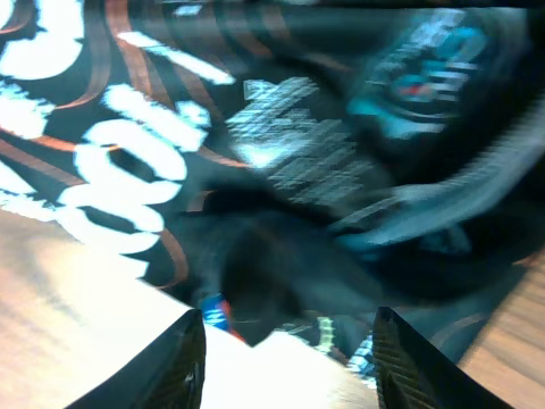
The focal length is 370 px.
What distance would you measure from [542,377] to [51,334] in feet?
0.76

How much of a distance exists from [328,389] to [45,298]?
0.474 ft

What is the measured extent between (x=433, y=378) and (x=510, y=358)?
4.84 inches

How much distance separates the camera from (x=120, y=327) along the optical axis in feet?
0.60

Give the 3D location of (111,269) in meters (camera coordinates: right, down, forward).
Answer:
(-0.075, 0.031, 0.175)

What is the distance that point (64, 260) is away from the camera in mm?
179

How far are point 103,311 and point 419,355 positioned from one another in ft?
0.52

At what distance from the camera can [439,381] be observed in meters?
0.06

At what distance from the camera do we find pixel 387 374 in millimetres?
81

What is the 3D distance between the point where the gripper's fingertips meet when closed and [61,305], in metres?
0.14

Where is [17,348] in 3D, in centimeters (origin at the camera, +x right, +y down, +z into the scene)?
(-13.3, 7.5, 19.7)

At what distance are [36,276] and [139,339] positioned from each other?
5.9 centimetres

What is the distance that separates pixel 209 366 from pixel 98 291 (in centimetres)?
6.4

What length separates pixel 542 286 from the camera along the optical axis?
0.473ft

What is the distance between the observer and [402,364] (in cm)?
7.2

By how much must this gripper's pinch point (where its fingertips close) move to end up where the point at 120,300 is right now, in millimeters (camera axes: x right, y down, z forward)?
(-76, 11, 84)

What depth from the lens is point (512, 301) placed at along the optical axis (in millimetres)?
148

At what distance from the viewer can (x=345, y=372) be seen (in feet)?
0.53

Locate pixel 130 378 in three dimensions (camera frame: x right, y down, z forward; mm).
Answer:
(-24, 29, 62)

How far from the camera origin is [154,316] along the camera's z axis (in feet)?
0.58
